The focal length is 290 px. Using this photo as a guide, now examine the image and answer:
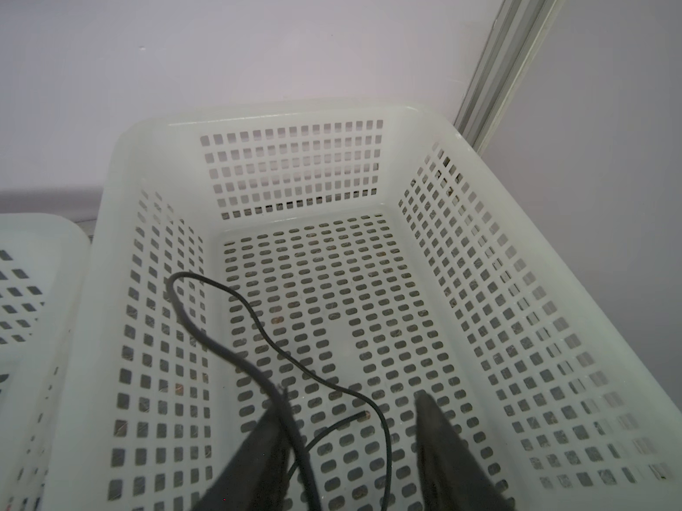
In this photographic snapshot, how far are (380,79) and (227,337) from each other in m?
0.273

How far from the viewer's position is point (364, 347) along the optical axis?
24.9 cm

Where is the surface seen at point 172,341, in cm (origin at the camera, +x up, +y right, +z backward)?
(-4.7, -10.0, -18.1)

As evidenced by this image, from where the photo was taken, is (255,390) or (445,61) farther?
(445,61)

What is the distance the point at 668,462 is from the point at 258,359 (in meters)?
0.240

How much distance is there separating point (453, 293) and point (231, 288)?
0.635ft

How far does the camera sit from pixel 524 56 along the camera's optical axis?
0.282 m

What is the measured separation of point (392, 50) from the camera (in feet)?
0.912

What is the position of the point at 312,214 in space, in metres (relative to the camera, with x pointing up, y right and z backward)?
(0.042, -0.029, -0.311)

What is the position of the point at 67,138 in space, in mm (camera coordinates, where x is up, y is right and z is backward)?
(94, -233, -256)

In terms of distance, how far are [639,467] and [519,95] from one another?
31.5 cm

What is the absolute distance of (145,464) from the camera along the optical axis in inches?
5.39

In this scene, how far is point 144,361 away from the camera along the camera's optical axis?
157 millimetres

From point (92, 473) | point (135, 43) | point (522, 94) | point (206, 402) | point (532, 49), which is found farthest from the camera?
point (522, 94)

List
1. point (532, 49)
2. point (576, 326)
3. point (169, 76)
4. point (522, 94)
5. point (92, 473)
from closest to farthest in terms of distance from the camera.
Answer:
point (92, 473) < point (576, 326) < point (169, 76) < point (532, 49) < point (522, 94)

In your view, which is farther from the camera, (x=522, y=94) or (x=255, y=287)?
(x=522, y=94)

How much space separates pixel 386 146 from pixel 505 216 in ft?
0.439

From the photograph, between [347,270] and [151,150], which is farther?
[347,270]

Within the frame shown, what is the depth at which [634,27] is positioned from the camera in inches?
8.23

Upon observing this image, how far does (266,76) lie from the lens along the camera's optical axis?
26.4 cm

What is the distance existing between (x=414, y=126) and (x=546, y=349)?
202mm

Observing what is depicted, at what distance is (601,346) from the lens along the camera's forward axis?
159 mm

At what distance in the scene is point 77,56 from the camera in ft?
0.713
